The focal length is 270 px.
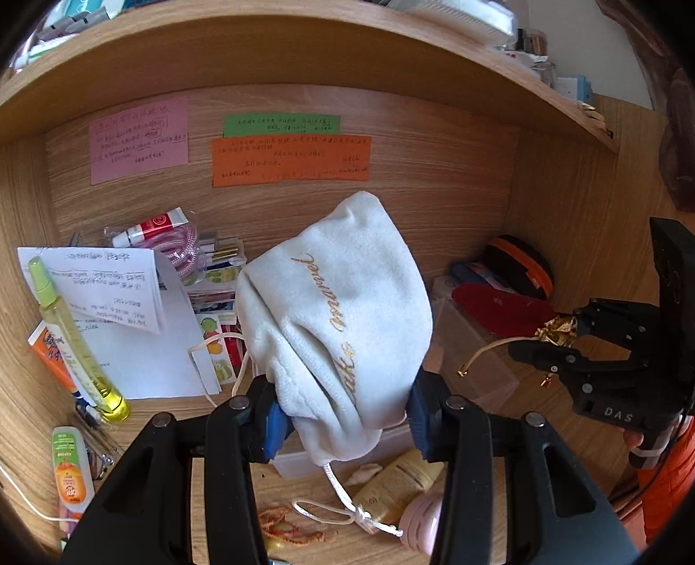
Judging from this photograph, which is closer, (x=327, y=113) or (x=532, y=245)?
(x=327, y=113)

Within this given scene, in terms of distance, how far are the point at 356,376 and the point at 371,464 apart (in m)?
0.203

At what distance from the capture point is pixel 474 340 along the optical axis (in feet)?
0.973

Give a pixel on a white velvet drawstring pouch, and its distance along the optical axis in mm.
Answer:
[336,314], 86 mm

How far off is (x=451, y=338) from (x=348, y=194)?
0.240 m

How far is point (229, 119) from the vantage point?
0.254 m

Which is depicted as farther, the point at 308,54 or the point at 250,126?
the point at 250,126

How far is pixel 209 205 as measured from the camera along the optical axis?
0.300m

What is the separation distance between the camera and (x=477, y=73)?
149 millimetres

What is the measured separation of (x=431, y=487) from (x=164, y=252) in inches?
14.06

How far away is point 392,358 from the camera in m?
0.088

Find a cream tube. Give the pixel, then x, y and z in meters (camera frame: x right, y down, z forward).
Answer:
(402, 483), at (0.049, 0.180, 0.191)

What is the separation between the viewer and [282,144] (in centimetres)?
29.5

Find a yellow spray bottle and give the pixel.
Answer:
[75, 341]

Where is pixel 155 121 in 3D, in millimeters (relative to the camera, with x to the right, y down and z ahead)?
(-224, -187, 216)

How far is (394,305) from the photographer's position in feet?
0.303

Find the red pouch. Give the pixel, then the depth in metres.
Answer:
[500,305], 0.162 metres

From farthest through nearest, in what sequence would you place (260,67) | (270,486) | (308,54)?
(270,486), (260,67), (308,54)

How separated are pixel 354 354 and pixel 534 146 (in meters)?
0.523

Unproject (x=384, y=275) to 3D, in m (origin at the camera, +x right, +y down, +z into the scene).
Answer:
(0.013, -0.003, 0.097)

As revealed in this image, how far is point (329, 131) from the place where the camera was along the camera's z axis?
30.4cm
